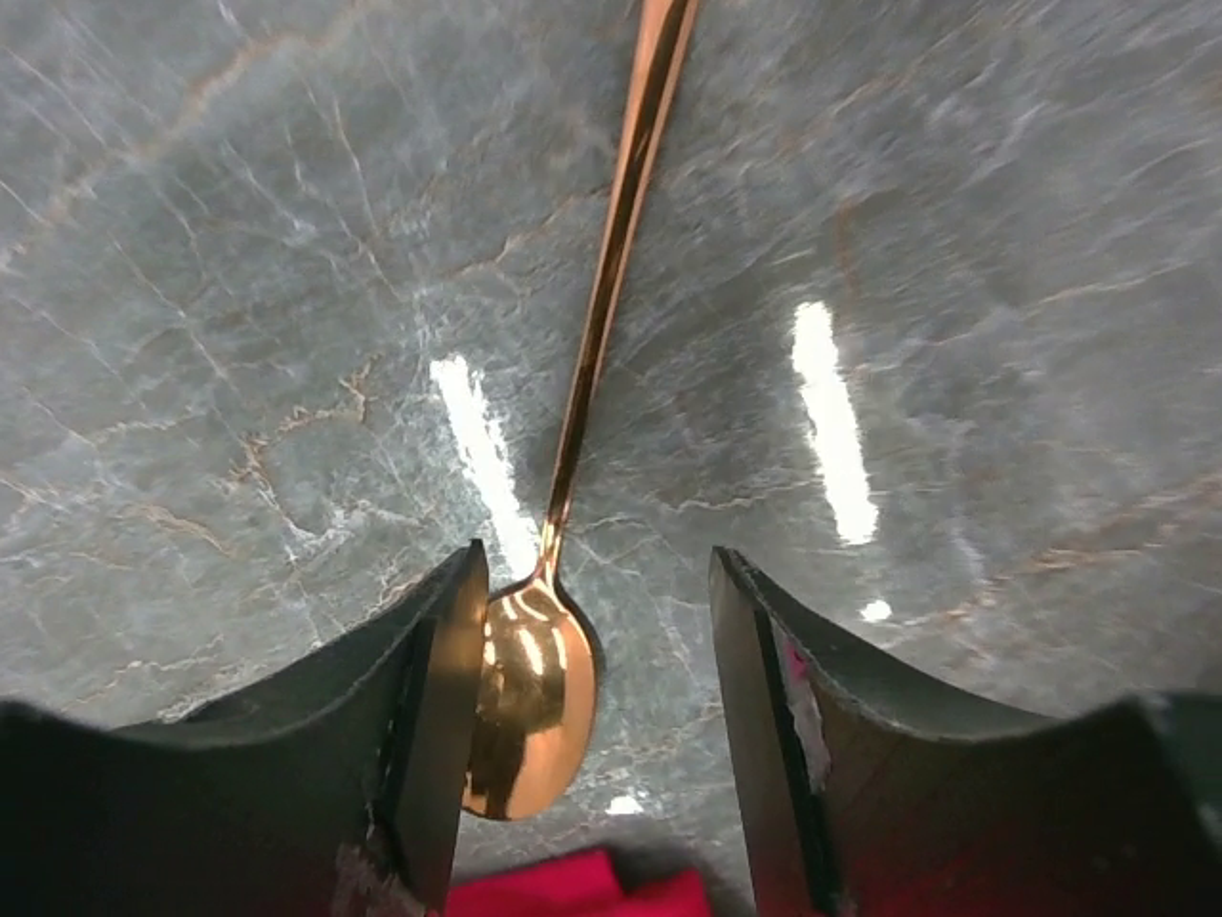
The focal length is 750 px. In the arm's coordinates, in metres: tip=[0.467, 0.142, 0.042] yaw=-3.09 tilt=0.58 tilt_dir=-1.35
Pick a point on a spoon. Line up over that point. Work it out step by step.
Spoon: at (541, 673)
Where the gripper would land: (610, 520)
Offset right in the picture ≈ -0.016 m
Offset up in the picture ≈ -0.038 m
Picture right, in the arm's axes = (cos(yaw), sin(yaw)) = (cos(-3.09), sin(-3.09)) = (-0.999, -0.052)
Picture up, in the arm's axes = (-sin(yaw), cos(yaw)) = (0.052, -0.999)
Move = offset right × picture right + offset up × picture up = -0.016 × (-0.999, -0.052) + (-0.038) × (0.052, -0.999) = (0.014, 0.039) m
Goal = tip + move = (0.467, 0.142) + (0.014, 0.039) = (0.481, 0.181) m
Distance to move = √(0.014² + 0.039²) = 0.041 m
Lined up to begin with (within 0.02 m)? 0.041 ≥ 0.02, so no
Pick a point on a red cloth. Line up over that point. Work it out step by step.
Red cloth: at (575, 887)
Where the gripper would land: (610, 520)
Offset right in the picture ≈ -0.009 m
Offset up in the picture ≈ -0.106 m
Picture right, in the arm's axes = (cos(yaw), sin(yaw)) = (cos(-3.09), sin(-3.09)) = (-0.999, -0.052)
Picture up, in the arm's axes = (-sin(yaw), cos(yaw)) = (0.052, -0.999)
Move = offset right × picture right + offset up × picture up = -0.009 × (-0.999, -0.052) + (-0.106) × (0.052, -0.999) = (0.003, 0.106) m
Goal = tip + move = (0.467, 0.142) + (0.003, 0.106) = (0.470, 0.248) m
Distance to move = √(0.003² + 0.106²) = 0.106 m
Lined up to begin with (within 0.02 m)? 0.106 ≥ 0.02, so no
